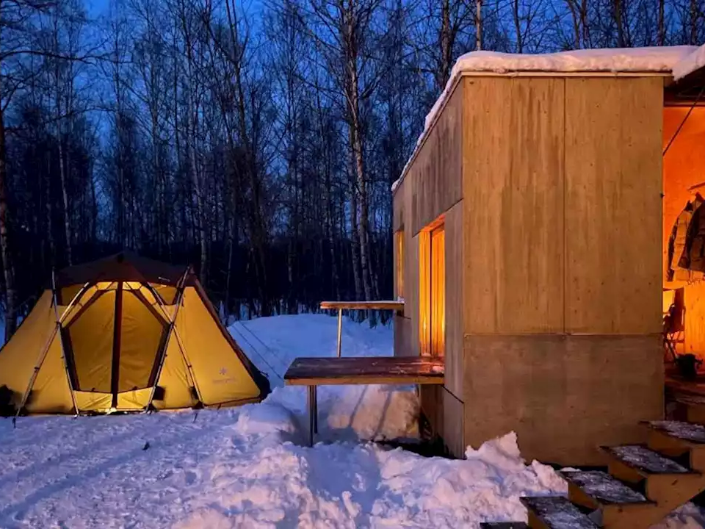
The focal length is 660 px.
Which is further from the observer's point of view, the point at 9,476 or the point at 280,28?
the point at 280,28

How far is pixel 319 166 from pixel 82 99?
8628mm

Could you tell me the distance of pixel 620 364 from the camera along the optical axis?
5445 mm

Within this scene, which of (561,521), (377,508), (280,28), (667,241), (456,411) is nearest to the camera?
(561,521)

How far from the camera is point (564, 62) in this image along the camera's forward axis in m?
5.50

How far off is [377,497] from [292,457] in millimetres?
804

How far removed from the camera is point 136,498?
5.44 metres

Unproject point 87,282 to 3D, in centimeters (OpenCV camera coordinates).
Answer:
(-360, 24, 910)

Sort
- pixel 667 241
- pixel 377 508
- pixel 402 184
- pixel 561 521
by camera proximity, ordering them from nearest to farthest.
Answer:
pixel 561 521, pixel 377 508, pixel 667 241, pixel 402 184

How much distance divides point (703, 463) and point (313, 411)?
13.3 feet

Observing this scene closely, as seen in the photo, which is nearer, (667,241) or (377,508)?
(377,508)

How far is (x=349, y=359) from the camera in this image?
8.53 meters

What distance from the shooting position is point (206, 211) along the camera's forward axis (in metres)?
22.2

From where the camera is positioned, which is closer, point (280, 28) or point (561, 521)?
point (561, 521)

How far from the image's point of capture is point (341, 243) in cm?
2658

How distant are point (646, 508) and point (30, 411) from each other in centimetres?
772

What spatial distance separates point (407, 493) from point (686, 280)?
4.02 meters

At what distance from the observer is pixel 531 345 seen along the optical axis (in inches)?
216

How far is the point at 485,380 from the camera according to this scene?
18.1 ft

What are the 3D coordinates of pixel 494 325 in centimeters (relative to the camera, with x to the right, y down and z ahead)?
(121, 52, 553)

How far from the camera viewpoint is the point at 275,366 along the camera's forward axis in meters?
12.8

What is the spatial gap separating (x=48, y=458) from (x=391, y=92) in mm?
18961

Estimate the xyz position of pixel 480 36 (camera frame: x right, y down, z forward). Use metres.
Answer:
(2.55, -4.54, 12.93)
